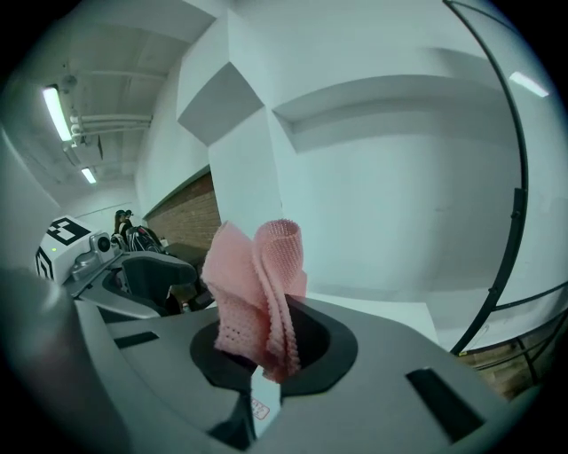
| pixel (233, 129) z distance from camera (cm) | 48.2 |
| distance from pixel (186, 231) to pixel (373, 127) (cm) | 198.2 |
| pixel (233, 129) ↔ pixel (194, 220) distance (cm) | 114.9 |
| pixel (272, 289)/pixel (186, 231) closer to camera | pixel (272, 289) |
| pixel (373, 127) camera distance (cm) | 39.8 |
| est. distance pixel (272, 289) to pixel (380, 293) (cm) | 74.2 |
